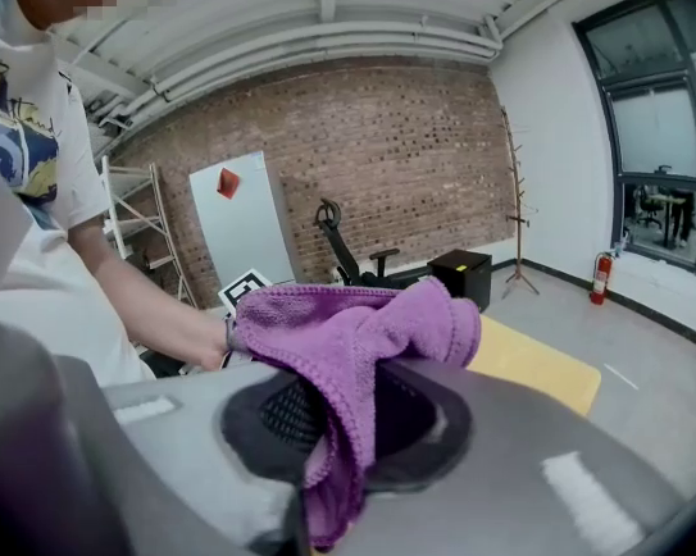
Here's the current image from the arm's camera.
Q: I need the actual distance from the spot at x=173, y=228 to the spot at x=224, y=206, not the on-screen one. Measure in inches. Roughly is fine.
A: 44 in
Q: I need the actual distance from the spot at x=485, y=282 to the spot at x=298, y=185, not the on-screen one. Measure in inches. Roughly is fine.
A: 68 in
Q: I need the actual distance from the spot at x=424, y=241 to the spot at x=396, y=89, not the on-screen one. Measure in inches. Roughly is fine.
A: 59 in
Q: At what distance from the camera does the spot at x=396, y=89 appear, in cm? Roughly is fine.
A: 126 cm
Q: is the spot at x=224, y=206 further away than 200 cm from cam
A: No
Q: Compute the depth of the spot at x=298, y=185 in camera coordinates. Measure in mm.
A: 1519 mm
